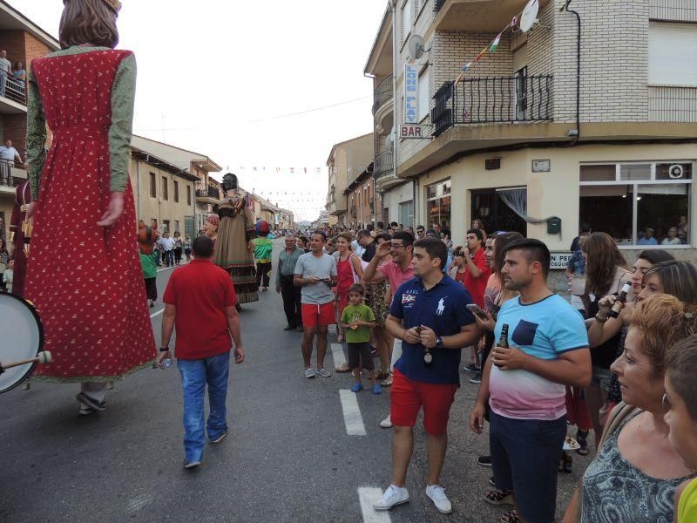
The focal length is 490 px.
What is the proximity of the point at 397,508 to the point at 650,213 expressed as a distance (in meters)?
11.5

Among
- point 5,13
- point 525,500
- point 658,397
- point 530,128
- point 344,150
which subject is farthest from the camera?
point 344,150

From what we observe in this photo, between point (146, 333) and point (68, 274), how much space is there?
31.7 inches

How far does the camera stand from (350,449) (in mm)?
3801

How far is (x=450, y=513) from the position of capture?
293 cm

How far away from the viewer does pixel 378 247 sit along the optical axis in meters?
5.12

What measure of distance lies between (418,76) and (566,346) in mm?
14524

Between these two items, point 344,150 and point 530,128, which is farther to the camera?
point 344,150

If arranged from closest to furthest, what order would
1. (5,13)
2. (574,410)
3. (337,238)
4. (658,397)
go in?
(658,397) → (574,410) → (337,238) → (5,13)

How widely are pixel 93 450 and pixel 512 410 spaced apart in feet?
10.2

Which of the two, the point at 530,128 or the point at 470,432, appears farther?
the point at 530,128

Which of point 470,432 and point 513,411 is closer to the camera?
point 513,411

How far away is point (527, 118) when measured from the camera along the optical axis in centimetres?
1170

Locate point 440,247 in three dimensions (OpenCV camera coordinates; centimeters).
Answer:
(61, -9, 321)

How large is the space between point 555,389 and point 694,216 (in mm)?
11615

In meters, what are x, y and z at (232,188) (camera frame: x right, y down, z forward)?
(-2.13, -1.33, 8.90)

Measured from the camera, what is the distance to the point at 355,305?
220 inches

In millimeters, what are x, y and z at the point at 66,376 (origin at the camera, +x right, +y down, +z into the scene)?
(-2127, 865, 3674)

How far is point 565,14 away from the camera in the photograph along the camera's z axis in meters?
11.0

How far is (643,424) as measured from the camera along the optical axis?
1.46 m

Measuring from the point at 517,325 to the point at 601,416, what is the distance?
88cm

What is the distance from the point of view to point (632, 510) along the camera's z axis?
4.41ft

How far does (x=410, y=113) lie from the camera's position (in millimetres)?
14867
